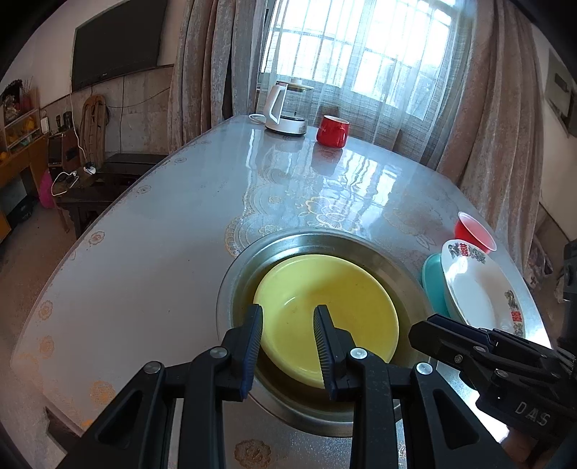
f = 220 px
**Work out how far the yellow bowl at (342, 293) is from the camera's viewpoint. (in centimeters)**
about 20.1cm

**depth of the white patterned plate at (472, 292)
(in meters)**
about 0.234m

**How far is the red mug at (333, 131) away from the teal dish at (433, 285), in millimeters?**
about 492mm

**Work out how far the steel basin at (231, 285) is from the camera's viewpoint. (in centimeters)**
about 14.7cm

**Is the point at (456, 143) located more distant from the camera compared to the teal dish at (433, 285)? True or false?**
true

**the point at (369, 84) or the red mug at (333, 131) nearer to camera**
the red mug at (333, 131)

